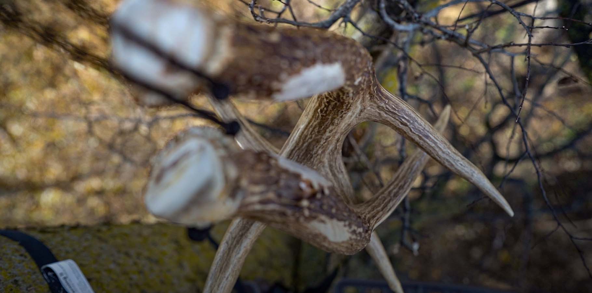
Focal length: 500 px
Looking at the cut antler end at (x=192, y=179), how wide is it?
A: 0.040 metres B: 0.083 metres C: 0.058 metres D: 0.028 metres
=> A
Depth-wise, which is further back, the antler tine at (x=428, y=140) or the cut antler end at (x=192, y=179)?
A: the antler tine B: the cut antler end
=> A
